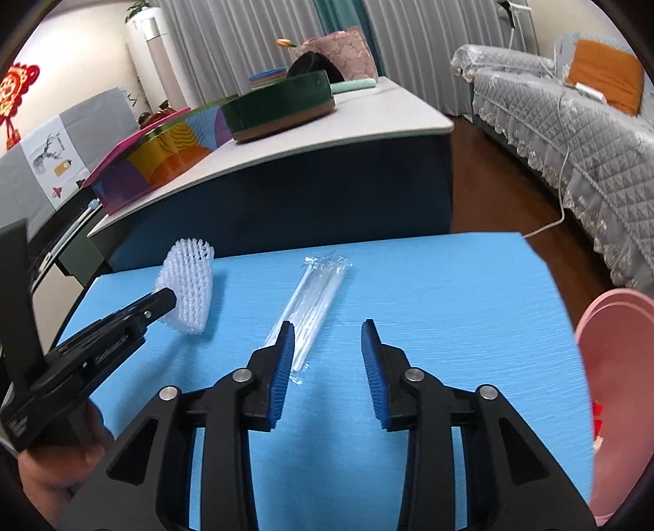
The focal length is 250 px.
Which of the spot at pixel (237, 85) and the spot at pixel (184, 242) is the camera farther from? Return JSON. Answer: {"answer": "spot at pixel (237, 85)"}
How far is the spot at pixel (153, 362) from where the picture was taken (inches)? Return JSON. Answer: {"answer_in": 7.5}
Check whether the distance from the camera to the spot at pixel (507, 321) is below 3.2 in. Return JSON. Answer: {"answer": false}
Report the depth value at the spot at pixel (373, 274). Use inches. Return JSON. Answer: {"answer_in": 7.8}
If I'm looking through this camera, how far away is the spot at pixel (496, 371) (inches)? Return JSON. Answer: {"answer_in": 4.6}
